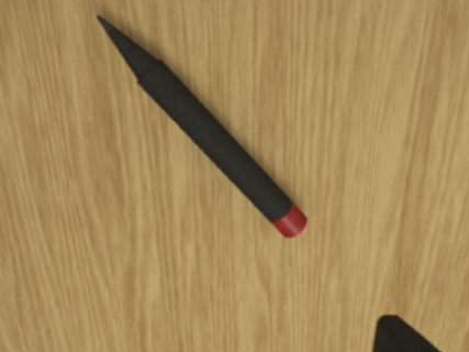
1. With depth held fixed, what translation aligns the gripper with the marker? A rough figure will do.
right: 1 centimeter, then up: 1 centimeter
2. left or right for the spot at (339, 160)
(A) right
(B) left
A
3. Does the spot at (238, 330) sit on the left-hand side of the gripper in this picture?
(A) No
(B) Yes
A
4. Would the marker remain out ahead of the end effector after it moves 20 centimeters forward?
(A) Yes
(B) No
B
